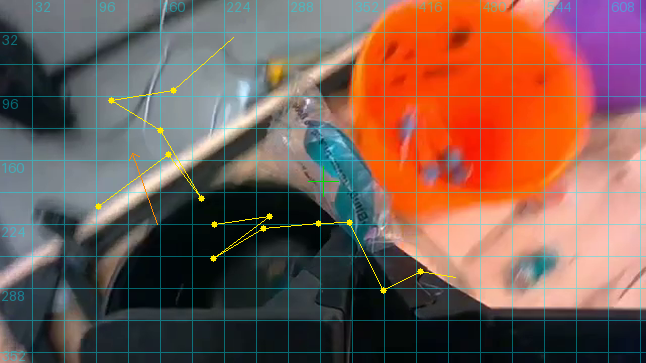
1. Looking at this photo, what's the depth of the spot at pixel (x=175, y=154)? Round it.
124 cm
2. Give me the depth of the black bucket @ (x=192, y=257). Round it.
27 cm
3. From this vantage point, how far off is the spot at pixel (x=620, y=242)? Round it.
35 cm
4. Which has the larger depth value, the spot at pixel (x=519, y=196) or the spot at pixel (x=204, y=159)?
the spot at pixel (x=204, y=159)
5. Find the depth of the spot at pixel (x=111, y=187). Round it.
120 cm
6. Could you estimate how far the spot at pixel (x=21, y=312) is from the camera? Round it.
29 cm
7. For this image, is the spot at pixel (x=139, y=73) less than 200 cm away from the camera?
yes
